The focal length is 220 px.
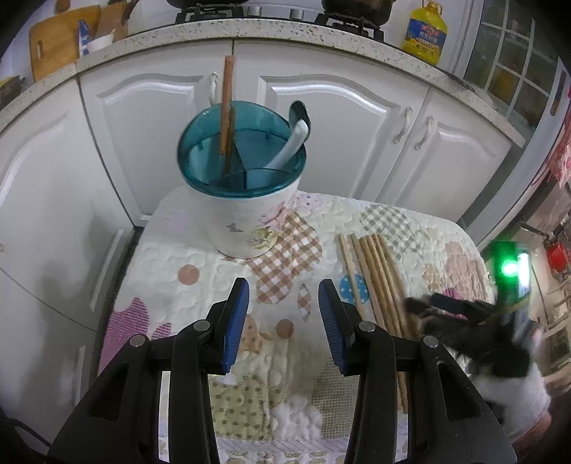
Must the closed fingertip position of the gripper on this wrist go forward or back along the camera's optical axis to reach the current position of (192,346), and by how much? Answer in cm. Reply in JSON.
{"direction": "back", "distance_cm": 6.2}

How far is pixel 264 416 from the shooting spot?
0.152 meters

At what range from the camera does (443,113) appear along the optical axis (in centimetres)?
38.4

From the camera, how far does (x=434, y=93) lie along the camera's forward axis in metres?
0.349

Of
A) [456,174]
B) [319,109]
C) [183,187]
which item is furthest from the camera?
[456,174]

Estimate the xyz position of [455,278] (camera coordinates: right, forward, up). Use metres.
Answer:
(0.281, 0.271, -0.074)

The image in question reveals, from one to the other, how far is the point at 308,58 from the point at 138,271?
472mm

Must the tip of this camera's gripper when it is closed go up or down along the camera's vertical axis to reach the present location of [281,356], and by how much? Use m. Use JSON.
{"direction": "down", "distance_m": 0.087}

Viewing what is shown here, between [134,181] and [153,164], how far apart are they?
13.0 cm

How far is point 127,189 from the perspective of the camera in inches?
24.57

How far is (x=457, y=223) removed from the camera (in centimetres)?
73.3

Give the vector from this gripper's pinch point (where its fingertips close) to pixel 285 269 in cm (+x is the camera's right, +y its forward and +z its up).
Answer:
(0.4, 12.5, -0.7)

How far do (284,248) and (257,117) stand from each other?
16.0cm

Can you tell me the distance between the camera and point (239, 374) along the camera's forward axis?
177 millimetres

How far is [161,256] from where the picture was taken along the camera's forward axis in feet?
0.803

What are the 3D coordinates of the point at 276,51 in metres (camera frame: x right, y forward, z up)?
(-0.012, 0.326, 0.358)

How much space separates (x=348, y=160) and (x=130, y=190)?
2.338 feet

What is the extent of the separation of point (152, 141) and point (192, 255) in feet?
1.429

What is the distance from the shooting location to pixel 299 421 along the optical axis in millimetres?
152

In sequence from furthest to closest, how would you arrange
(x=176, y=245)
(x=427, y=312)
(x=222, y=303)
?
(x=176, y=245) → (x=427, y=312) → (x=222, y=303)

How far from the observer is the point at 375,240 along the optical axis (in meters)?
0.296

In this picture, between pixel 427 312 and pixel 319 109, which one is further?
pixel 319 109

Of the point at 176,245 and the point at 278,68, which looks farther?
the point at 278,68

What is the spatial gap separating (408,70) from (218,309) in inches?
20.41

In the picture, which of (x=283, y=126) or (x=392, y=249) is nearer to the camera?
(x=283, y=126)

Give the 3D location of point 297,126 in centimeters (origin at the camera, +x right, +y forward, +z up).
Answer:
(1.3, 17.4, 9.2)

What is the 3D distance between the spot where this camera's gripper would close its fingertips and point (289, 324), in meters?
0.104
